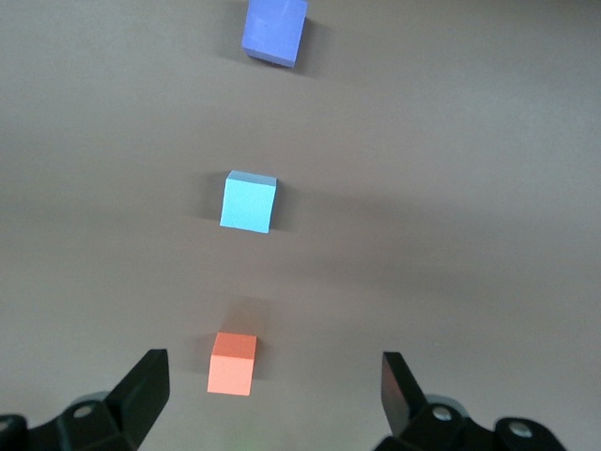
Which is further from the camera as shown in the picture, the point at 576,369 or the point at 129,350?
the point at 576,369

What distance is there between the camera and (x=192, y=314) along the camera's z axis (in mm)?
546

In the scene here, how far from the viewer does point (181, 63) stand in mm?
442

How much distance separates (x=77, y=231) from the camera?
19.55 inches

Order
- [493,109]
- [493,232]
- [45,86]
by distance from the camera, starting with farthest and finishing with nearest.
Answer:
[493,232]
[493,109]
[45,86]

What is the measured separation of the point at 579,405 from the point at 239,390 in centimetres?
60.9

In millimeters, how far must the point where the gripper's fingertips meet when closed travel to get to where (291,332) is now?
416

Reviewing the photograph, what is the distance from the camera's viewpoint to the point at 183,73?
445 mm

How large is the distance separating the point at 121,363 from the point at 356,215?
42.8 cm

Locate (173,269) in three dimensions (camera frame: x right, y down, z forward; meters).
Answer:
(-0.187, 0.061, 0.522)

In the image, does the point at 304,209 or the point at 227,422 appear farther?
the point at 227,422

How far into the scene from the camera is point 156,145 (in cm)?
46.9

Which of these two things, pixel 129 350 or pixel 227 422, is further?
pixel 227 422

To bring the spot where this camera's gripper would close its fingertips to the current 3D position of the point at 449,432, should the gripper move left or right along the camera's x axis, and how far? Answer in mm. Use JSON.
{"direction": "right", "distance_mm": 50}

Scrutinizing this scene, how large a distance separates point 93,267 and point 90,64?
0.269 meters

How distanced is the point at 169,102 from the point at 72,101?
0.118 meters

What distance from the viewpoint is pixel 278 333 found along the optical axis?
1.856ft

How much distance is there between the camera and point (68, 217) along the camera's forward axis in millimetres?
490

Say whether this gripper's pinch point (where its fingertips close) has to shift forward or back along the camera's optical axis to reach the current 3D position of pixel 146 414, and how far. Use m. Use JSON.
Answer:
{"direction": "back", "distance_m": 0.036}

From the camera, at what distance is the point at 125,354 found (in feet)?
1.834

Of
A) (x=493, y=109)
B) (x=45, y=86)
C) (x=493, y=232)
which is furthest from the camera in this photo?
(x=493, y=232)

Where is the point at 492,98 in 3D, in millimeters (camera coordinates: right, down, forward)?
(252, -171, 479)

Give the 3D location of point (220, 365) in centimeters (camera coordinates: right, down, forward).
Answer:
(-11.7, 19.6, 51.0)

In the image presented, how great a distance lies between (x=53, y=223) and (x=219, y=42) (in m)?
0.328

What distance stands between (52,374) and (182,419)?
0.215 m

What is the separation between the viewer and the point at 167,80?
447 millimetres

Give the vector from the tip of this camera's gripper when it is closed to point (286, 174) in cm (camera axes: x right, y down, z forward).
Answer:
(-1.1, -13.1, 32.8)
